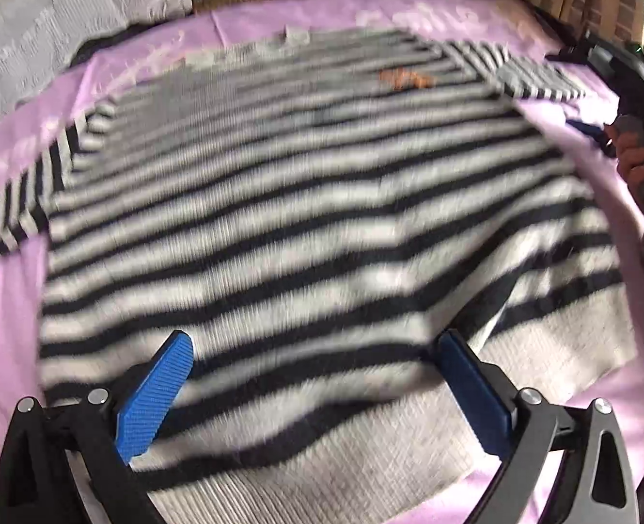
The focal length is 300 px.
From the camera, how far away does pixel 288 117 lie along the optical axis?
0.200 m

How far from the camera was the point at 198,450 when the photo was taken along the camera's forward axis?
0.093m

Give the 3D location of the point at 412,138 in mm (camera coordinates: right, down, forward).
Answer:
(61, -82, 181)

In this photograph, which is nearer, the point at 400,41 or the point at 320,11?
the point at 400,41

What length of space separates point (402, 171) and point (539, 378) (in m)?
0.137

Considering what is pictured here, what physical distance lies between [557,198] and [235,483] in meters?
0.225

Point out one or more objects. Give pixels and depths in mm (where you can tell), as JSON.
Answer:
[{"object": "sweater", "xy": [297, 223], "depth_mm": 146}, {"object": "pink blanket", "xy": [626, 411]}]

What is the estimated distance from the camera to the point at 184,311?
0.126 m

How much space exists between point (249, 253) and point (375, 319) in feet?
0.216

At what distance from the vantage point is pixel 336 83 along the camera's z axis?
22.5cm

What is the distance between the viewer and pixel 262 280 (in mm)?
132

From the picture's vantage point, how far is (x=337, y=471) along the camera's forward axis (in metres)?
0.089

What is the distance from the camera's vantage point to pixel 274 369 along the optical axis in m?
0.111

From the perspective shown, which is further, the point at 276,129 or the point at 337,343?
the point at 276,129

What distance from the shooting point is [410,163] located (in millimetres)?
170

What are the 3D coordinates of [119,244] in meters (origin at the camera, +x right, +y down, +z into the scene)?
(-0.121, -0.010, 0.149)

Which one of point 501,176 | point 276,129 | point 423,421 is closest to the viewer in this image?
point 423,421

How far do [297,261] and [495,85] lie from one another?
0.949ft
